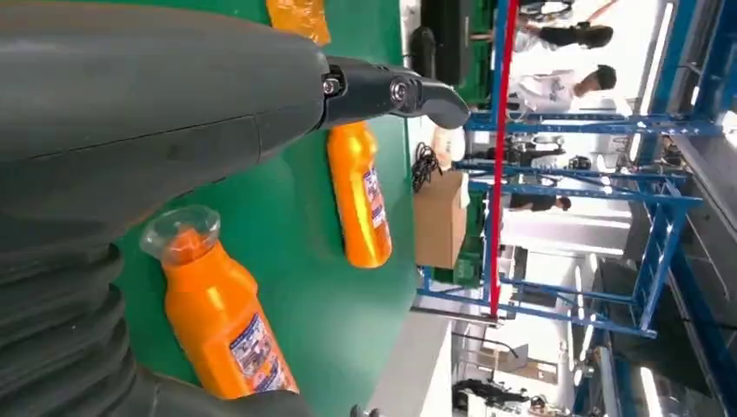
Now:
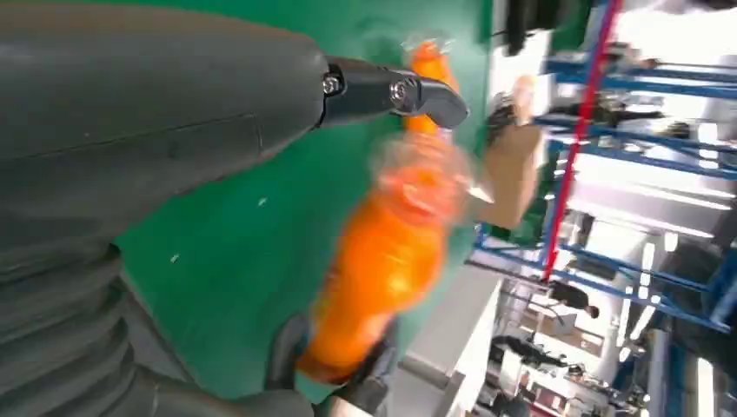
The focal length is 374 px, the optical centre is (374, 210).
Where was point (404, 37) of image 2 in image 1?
hidden
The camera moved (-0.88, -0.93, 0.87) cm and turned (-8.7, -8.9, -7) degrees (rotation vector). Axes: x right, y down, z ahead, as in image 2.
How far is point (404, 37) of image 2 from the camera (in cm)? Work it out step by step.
Match in image 1: hidden, so can't triangulate
Depth by eye ~ 50.6 cm
